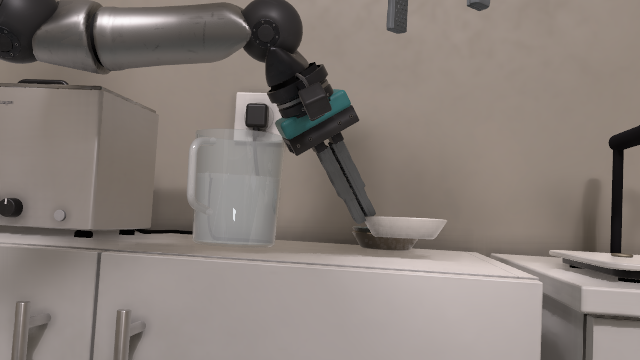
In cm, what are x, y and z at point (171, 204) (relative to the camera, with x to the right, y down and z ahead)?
(-25.1, 4.1, 100.0)

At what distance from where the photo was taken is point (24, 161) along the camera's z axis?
2.359 ft

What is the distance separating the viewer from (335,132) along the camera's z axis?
0.65 meters

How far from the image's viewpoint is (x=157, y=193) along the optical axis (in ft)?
3.30

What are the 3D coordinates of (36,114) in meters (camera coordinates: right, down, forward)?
(-0.346, -0.080, 0.721)

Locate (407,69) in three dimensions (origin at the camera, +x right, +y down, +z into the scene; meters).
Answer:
(0.143, -0.181, 0.965)

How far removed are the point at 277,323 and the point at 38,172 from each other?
15.10 inches

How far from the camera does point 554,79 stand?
93.5 centimetres

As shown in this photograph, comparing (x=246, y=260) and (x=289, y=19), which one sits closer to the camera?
(x=246, y=260)

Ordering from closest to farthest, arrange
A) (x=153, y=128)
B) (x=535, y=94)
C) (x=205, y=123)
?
(x=153, y=128)
(x=535, y=94)
(x=205, y=123)

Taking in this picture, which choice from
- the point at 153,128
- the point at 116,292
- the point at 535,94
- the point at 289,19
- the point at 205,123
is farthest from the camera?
the point at 205,123

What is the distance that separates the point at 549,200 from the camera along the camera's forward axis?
0.92 metres

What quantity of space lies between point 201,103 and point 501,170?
1.665 ft

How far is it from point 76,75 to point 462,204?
0.70 m

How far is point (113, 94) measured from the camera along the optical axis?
0.75m

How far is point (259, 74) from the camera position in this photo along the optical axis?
1.00 meters

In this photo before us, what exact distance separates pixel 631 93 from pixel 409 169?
36.2 centimetres

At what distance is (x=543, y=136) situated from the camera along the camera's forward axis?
3.056 ft

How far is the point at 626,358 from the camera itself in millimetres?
470

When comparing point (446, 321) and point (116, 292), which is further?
point (116, 292)

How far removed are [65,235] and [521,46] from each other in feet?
2.40

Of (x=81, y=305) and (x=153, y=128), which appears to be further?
(x=153, y=128)

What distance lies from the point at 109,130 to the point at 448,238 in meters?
0.53
